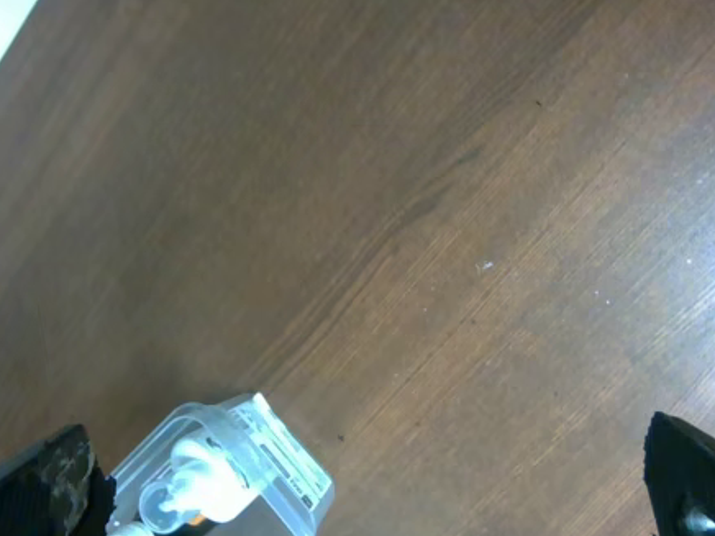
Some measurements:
(1) Does the spot at pixel (663, 153) appear deeper in the image than the spot at pixel (253, 145)? Yes or no?
Solution: No.
(2) Does the spot at pixel (128, 163) appear deeper in the image than the spot at pixel (551, 179)? Yes or no?
Solution: Yes.
(3) Does the spot at pixel (528, 318) appear deeper in the image than the spot at pixel (97, 138)? Yes or no?
Solution: No.
(4) In this picture, how far from the camera is the spot at pixel (269, 212)? (Unit: cm) Just the number.
Solution: 43.9
(5) how far apart the spot at pixel (551, 179) and the spot at pixel (663, 153)
(Unit: cm) Just the number.
Solution: 7.5
(6) Find the real distance, not the image one, between the spot at pixel (253, 145) and the spot at pixel (128, 163). (Unit: cm) Just the number.
Solution: 12.2
